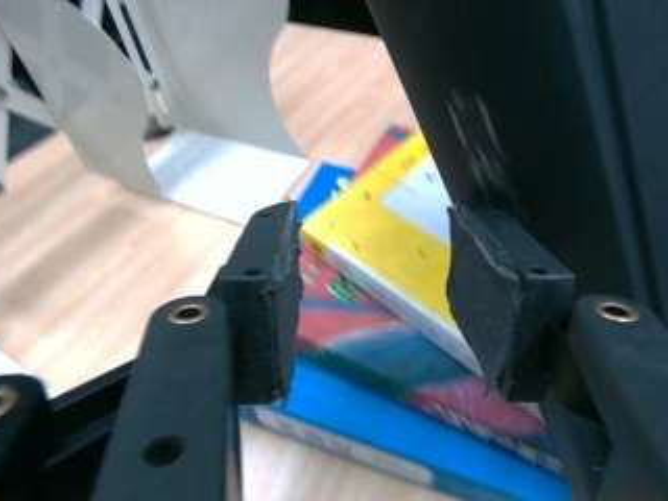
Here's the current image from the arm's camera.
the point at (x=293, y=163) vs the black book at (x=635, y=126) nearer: black book at (x=635, y=126)
